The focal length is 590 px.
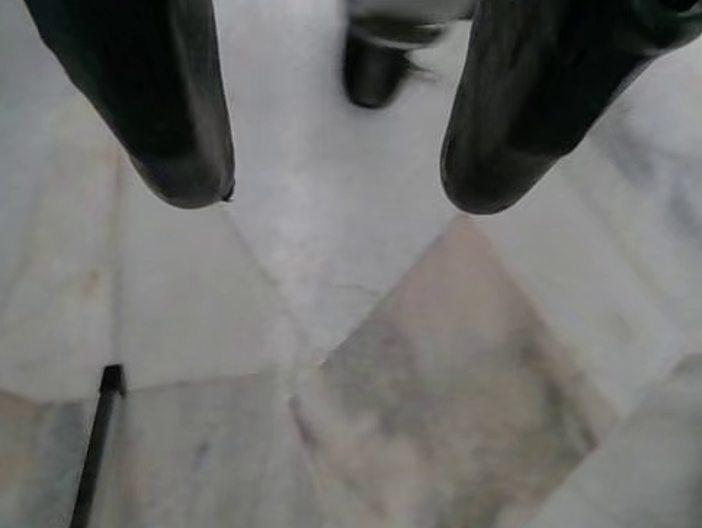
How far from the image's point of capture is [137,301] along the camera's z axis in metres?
0.644

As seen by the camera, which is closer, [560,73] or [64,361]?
[560,73]

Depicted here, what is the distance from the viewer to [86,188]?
24.87 inches

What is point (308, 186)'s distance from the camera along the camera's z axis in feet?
2.104

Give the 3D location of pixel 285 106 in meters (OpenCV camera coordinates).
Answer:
(-0.070, -0.169, 0.624)

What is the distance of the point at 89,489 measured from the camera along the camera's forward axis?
26.01 inches

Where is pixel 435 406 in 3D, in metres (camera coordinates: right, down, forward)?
(0.094, 0.158, 0.678)

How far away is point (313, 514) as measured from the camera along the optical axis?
672 millimetres

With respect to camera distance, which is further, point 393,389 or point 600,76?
point 393,389

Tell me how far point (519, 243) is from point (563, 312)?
93 mm

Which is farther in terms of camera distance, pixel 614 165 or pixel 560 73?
pixel 614 165

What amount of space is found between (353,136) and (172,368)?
12.73 inches

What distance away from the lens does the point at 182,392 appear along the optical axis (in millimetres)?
654

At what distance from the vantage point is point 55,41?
0.058 m

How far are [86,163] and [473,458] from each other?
54.1 cm

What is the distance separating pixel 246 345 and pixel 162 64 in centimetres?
61.2

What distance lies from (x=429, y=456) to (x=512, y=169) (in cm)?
64.4

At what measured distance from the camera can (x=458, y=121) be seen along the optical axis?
9.3 cm

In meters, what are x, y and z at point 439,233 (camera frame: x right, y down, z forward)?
(0.098, -0.035, 0.662)

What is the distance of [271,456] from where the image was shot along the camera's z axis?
66.5 centimetres
